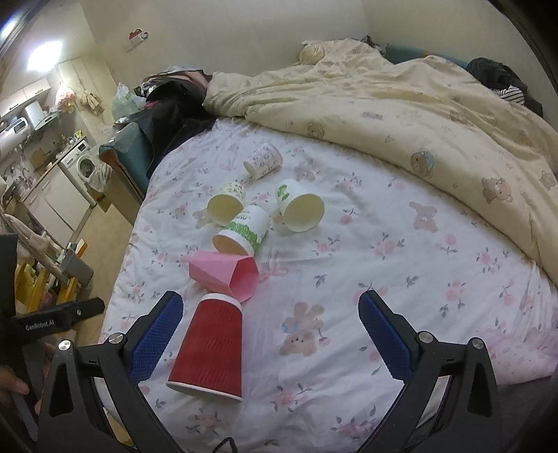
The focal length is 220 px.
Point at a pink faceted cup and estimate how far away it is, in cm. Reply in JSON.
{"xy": [226, 275], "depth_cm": 26.6}
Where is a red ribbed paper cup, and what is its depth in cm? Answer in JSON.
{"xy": [209, 345], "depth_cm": 19.6}
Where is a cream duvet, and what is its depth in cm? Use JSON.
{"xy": [418, 104], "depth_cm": 41.0}
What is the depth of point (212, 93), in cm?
95.8
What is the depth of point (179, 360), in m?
0.179
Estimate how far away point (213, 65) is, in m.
1.186
